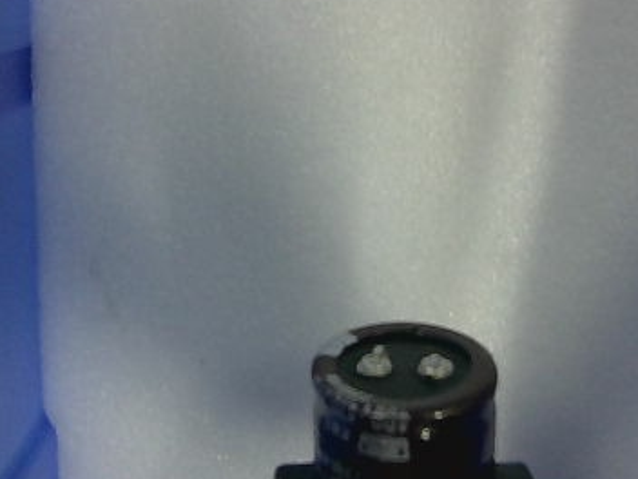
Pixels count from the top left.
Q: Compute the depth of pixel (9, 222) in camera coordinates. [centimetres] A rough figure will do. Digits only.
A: 17
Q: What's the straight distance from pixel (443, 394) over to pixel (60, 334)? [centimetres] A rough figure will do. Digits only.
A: 10
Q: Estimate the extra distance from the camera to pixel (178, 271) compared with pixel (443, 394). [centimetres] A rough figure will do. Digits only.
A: 5
